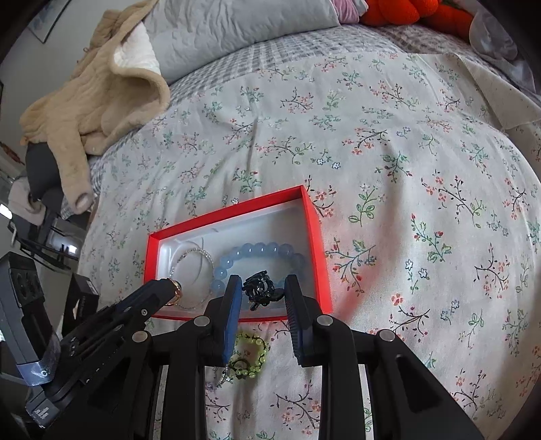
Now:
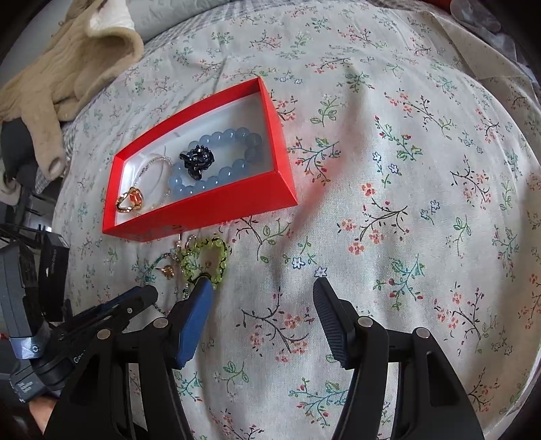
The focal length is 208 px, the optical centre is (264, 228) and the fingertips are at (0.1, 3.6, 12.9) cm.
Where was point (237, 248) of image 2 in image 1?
[275, 346]
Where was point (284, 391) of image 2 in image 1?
out of view
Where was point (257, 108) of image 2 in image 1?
[299, 216]
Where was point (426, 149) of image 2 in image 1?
[456, 246]
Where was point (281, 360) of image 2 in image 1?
[306, 433]
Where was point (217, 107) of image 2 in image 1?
[257, 209]
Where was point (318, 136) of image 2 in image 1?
[355, 238]
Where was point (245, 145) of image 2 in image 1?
[289, 263]
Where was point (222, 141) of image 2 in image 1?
[265, 253]
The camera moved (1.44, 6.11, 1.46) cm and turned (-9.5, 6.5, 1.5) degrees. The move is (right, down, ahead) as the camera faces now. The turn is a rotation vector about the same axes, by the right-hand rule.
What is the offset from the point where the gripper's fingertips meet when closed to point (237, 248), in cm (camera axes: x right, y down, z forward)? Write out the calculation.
Match in image 1: (275, 346)
Lens distortion: too large to triangulate
Estimated depth: about 16.8 cm
Right of the camera = (x - centre x) * depth / focal length = (237 - 264) * 16.8 / 208 = -2.2 cm
Down from the camera = (y - centre y) * depth / focal length = (248 - 228) * 16.8 / 208 = 1.6 cm
From the fingertips = (right, down, depth) - fingertips = (-2.2, 1.6, 16.8) - (0.1, 3.6, 12.9) = (-2.3, -2.0, 3.9) cm
Between the fingers? no
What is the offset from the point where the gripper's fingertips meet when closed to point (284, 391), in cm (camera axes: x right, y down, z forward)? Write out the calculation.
Match in image 1: out of view, so can't triangulate
Estimated depth: about 12.2 cm
Right of the camera: about 1.5 cm
Down from the camera: about 12.3 cm
From the fingertips = (right, down, depth) - fingertips = (1.5, 12.3, 12.2) - (0.1, 3.6, 12.9) = (1.4, 8.7, -0.7) cm
Between the fingers? no
